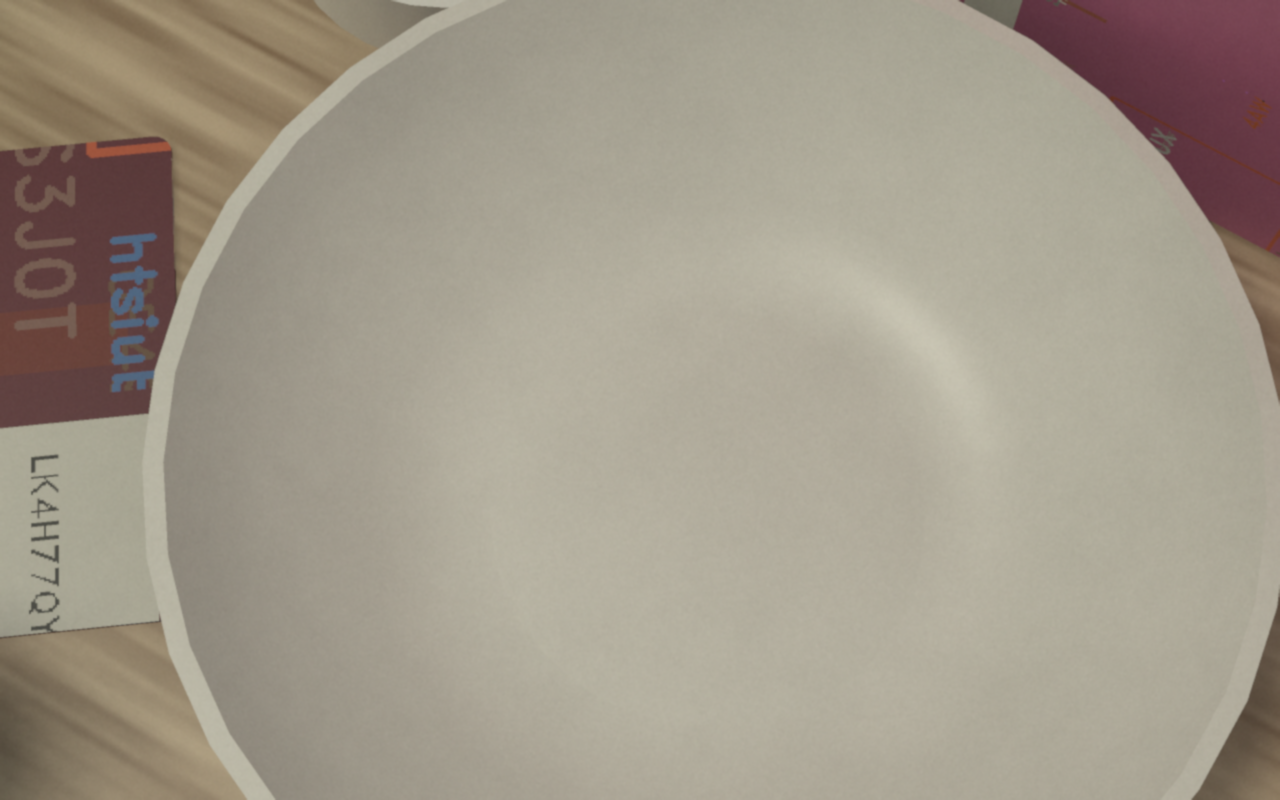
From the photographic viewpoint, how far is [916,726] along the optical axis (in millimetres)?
306

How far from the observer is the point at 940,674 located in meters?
0.31

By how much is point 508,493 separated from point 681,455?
28mm

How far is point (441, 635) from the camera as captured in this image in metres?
0.31

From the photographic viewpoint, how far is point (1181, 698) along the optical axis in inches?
11.08

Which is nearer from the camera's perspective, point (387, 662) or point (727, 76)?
point (387, 662)

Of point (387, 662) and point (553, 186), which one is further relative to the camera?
point (553, 186)

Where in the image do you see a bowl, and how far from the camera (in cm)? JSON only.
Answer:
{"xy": [713, 424], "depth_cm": 32.5}

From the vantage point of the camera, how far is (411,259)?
0.32m

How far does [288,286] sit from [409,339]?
0.077 ft

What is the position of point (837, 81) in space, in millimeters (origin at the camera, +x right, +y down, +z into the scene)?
(32, -51, 324)

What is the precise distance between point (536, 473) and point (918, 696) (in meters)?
0.07

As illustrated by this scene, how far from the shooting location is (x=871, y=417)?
1.067ft

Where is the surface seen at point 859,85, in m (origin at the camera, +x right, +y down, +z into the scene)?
(0.035, -0.051, 0.323)

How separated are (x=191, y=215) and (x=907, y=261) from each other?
121mm

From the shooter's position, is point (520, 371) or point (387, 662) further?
point (520, 371)

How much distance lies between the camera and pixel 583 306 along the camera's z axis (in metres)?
0.33

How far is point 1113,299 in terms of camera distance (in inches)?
12.24
